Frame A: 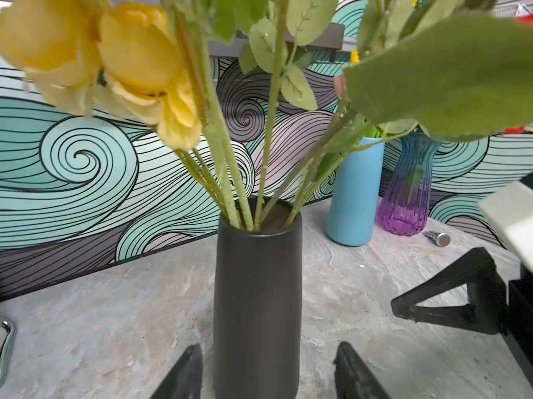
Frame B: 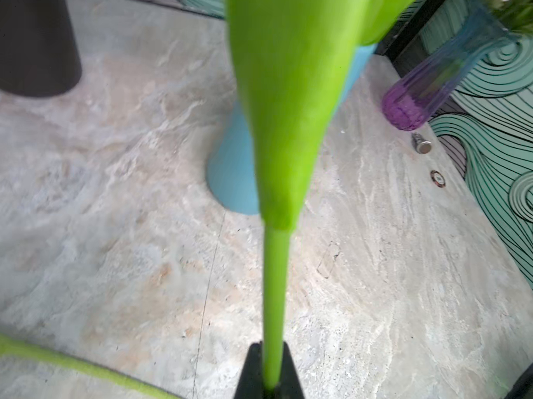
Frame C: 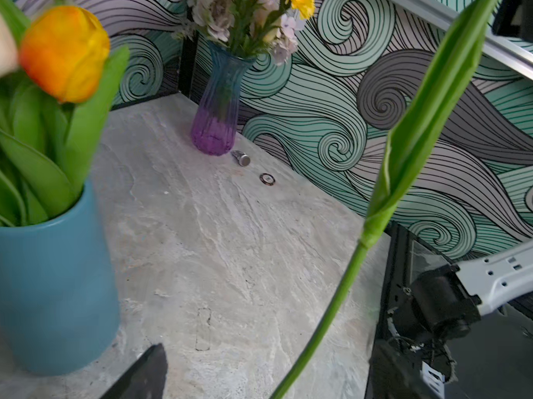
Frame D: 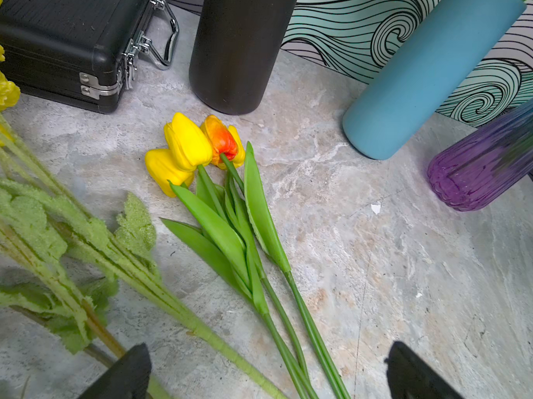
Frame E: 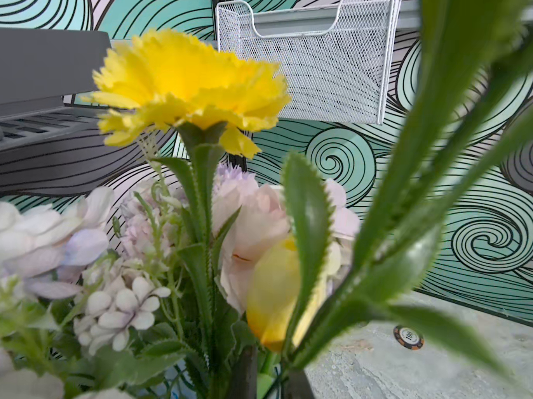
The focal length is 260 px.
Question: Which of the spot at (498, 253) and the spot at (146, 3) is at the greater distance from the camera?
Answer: It would be the spot at (498, 253).

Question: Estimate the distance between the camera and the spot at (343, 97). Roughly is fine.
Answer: The camera is 38 cm from the spot at (343, 97).

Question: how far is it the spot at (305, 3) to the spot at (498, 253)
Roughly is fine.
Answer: Roughly 52 cm in a straight line.

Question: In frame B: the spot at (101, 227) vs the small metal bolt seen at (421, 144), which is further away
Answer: It's the small metal bolt seen at (421, 144).

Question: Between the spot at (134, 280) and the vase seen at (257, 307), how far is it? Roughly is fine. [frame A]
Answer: It comes to 32 cm.

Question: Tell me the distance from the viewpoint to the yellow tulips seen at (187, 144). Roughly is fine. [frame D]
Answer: I'd estimate 22 cm.

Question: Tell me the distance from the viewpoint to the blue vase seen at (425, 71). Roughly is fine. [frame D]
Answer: It's roughly 32 cm from the lens.

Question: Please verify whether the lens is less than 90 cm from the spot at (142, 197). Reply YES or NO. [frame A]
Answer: YES

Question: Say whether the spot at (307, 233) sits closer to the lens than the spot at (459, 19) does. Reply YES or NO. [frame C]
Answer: NO

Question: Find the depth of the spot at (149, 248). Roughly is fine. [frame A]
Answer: Approximately 55 cm.

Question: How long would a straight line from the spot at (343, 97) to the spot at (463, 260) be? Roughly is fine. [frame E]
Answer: It comes to 37 cm.

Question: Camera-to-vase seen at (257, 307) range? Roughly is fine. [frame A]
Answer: 22 cm or so.

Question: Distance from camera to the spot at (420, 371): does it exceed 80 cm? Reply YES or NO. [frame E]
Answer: NO

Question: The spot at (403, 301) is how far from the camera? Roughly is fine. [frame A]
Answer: It's 21 cm away.

